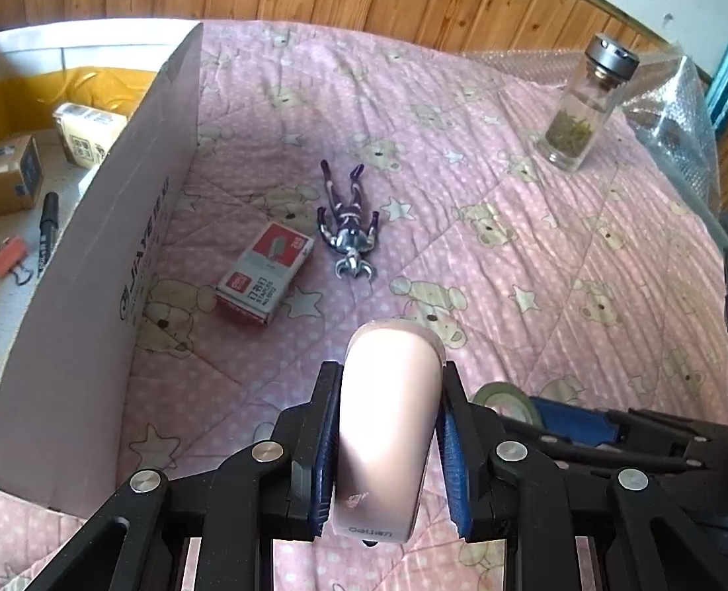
farther from viewpoint pixel [369, 226] vs pixel [425, 376] - pixel [369, 226]
pixel [37, 264] distance from viewpoint - 0.219 m
pixel [699, 137] farther than pixel [140, 282] by - 0.432 m
further back: pixel [360, 564] or pixel [305, 179] - pixel [305, 179]
3D distance between pixel [699, 137] and pixel [425, 376] - 0.993 m
